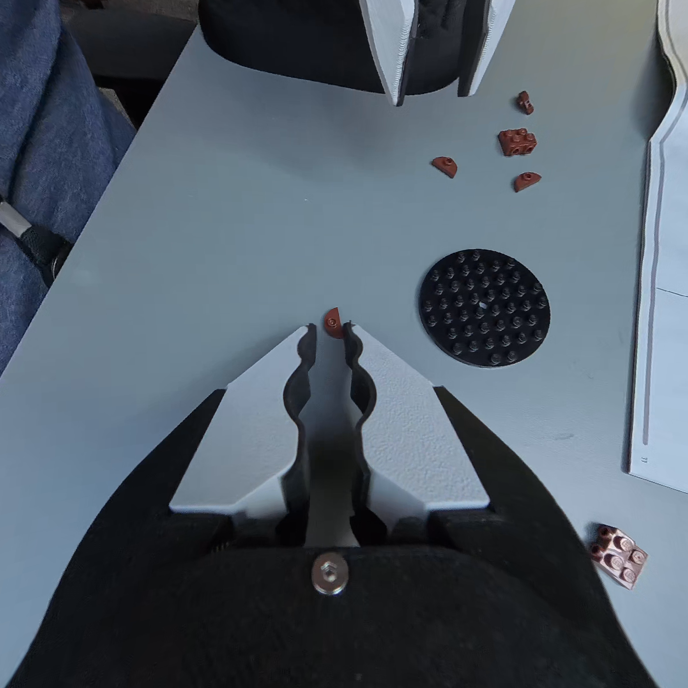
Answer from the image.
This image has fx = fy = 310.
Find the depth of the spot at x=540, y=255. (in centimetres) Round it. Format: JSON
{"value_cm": 17}
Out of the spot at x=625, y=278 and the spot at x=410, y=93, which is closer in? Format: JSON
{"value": "spot at x=625, y=278"}
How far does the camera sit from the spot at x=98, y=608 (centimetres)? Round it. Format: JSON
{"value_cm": 5}
